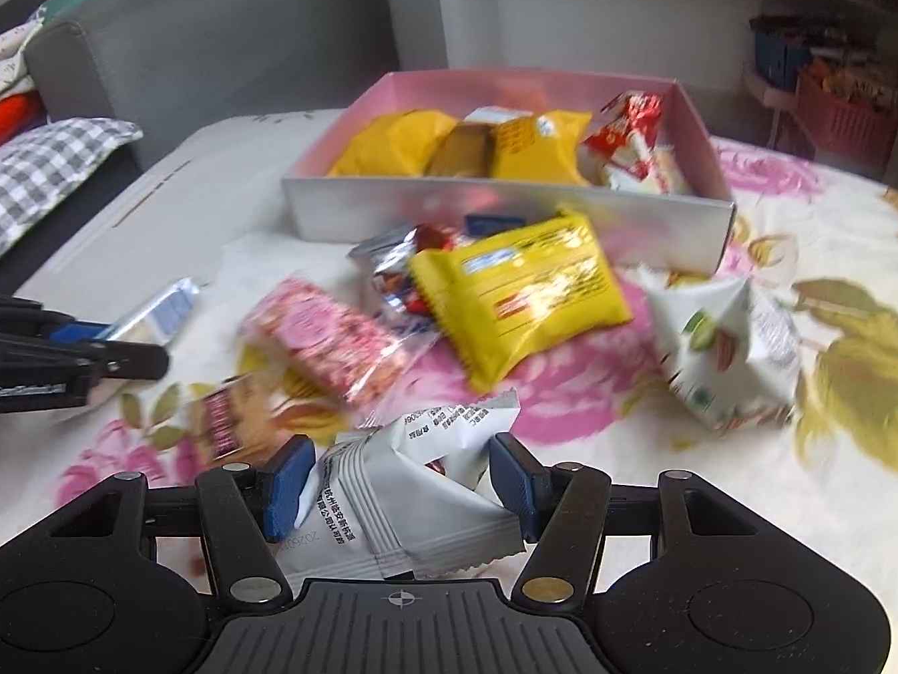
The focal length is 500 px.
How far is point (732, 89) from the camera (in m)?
0.908
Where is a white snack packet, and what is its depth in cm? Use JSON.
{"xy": [726, 340], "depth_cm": 15.1}
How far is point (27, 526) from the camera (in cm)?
18.3
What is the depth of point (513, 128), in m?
0.284
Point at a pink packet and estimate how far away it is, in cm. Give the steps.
Pixel: (336, 346)
Edges: (306, 376), (351, 308)
Span in pixels = sqrt((351 - 306)^2 + (376 - 308)^2) = 82 px
Physical span: about 3.6 cm
Depth = focal length * physical span / span in pixels = 500 * 3.6 / 82 = 22.0 cm
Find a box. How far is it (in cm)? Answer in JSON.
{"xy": [663, 231], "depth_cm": 22.2}
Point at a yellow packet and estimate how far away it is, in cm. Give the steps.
Pixel: (511, 294)
Edges: (494, 236), (550, 347)
Span in pixels = sqrt((550 - 494)^2 + (347 - 236)^2) = 124 px
Physical span: about 5.4 cm
Depth = focal length * physical span / span in pixels = 500 * 5.4 / 124 = 21.8 cm
